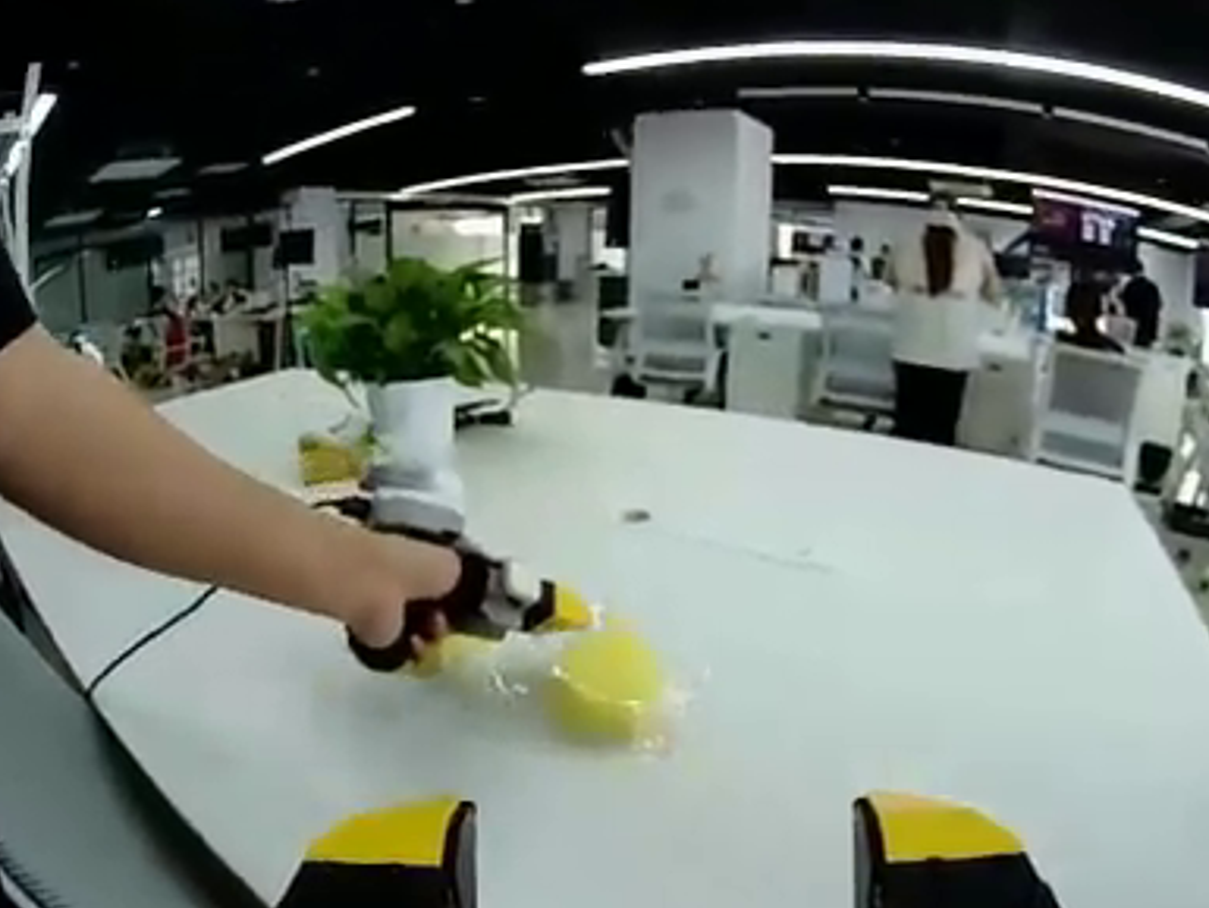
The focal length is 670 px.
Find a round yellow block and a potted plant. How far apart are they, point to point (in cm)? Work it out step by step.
Round yellow block: at (610, 683), depth ~ 44.5 cm
Potted plant: at (416, 328), depth ~ 92.2 cm
Gap in the image plane ~ 51.7 cm
Depth gap = 92.2 - 44.5 = 47.7 cm
Total distance = sqrt(gap in the image plane**2 + depth gap**2) = sqrt(51.7**2 + 47.7**2) = 70.3 cm
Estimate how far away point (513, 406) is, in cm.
135.3
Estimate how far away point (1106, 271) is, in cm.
261.5
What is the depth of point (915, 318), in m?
2.600
